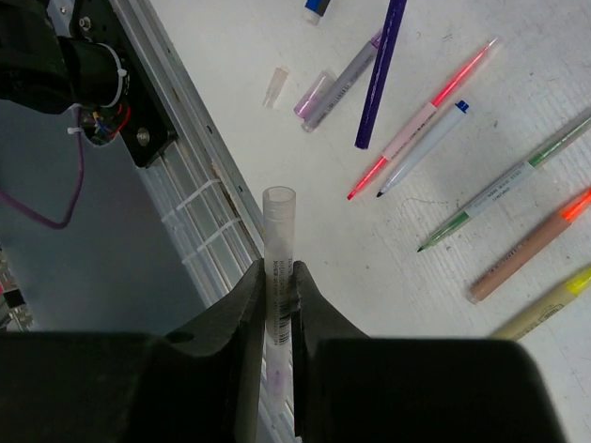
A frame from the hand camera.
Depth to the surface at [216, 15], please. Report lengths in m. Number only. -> 0.34
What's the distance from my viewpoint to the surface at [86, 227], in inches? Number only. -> 20
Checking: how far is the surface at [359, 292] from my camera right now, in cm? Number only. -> 31
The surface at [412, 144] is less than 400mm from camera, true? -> Yes
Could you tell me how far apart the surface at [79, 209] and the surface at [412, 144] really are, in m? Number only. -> 0.46
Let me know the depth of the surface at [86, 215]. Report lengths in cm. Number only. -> 50
